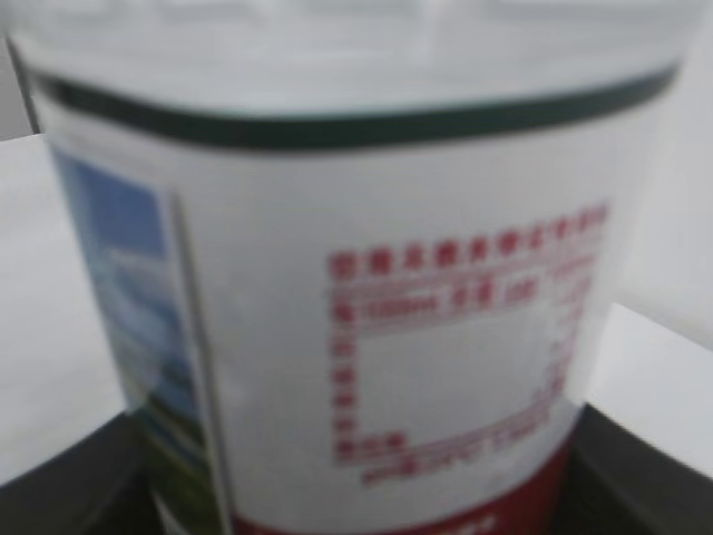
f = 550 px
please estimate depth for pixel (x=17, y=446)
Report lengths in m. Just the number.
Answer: 0.312
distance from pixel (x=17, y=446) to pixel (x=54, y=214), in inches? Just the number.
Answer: 11.7
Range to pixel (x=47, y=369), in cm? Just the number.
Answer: 36.5
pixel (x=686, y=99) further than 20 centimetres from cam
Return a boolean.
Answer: true
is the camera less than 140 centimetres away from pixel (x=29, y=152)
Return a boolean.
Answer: true
